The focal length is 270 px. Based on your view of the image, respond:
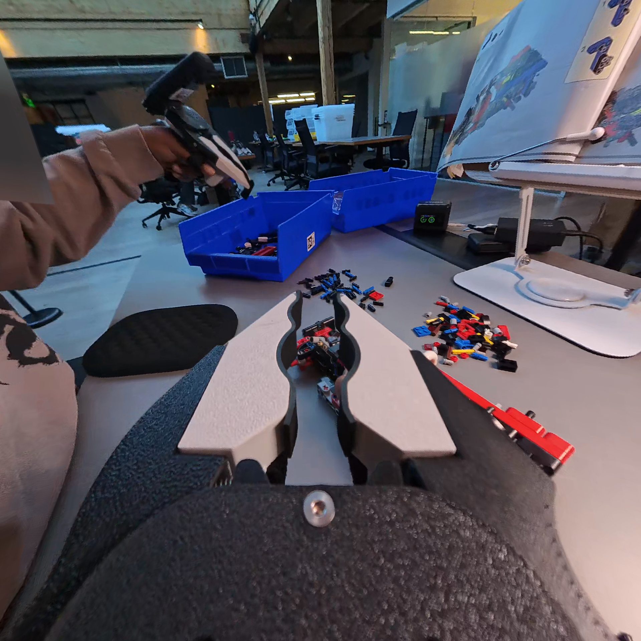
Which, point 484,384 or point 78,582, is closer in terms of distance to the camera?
point 78,582

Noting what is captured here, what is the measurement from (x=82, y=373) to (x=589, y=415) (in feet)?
1.767

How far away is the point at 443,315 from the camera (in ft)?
1.178

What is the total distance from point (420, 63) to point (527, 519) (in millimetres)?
6419

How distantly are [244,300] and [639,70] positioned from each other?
0.500 metres

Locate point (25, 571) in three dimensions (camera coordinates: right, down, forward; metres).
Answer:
(-0.187, 0.160, 0.171)

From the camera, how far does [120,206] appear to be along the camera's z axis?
0.436 metres

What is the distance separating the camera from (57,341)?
1.607 m

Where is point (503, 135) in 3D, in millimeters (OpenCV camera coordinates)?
(223, -227, 329)

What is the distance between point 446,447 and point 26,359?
1.151 ft

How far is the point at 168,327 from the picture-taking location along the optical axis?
0.367 metres

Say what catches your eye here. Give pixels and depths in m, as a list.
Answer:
- instruction booklet (537, 86): 0.296 m
- white stand (555, 294): 0.359 m
- partly built lego car (318, 347): 0.291 m

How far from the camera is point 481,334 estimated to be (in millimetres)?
316

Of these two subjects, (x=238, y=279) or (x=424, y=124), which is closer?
(x=238, y=279)

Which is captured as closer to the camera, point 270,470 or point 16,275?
point 270,470

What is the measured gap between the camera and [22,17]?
427.8 centimetres

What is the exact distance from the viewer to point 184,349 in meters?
0.324

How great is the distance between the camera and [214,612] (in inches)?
1.52
